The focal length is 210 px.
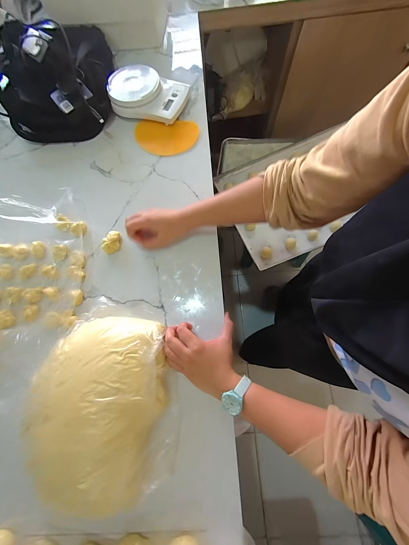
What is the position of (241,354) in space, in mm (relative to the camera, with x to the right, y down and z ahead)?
(187, 418, 1085)

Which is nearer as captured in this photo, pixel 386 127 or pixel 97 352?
pixel 386 127

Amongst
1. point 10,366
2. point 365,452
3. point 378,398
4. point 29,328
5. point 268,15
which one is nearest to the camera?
point 378,398

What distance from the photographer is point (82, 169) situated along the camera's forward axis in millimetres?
508

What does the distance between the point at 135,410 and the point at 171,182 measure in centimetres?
44.2

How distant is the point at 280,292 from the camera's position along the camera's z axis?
3.918 ft

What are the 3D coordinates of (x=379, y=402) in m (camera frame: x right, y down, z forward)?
(0.174, 0.129, 0.212)

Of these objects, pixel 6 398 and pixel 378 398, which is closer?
pixel 378 398

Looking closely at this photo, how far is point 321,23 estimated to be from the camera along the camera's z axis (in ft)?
2.276

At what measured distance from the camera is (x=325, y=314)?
0.227 m

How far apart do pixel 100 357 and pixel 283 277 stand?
110.1cm

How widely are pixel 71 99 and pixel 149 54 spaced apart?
0.961 ft

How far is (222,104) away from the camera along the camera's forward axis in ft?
3.285

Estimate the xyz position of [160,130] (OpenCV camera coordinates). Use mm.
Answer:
(-107, -342, 514)

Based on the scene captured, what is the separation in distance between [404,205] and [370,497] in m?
0.295

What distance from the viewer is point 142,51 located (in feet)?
1.963

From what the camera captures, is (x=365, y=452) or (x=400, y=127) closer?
(x=400, y=127)

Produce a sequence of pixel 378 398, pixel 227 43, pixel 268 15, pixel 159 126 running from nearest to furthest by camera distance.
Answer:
1. pixel 378 398
2. pixel 159 126
3. pixel 268 15
4. pixel 227 43

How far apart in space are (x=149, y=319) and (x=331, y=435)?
1.019 feet

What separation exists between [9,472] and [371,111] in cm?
71.4

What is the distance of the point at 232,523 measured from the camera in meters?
0.313

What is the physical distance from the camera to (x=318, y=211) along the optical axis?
306mm

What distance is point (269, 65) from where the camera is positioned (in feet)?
3.312
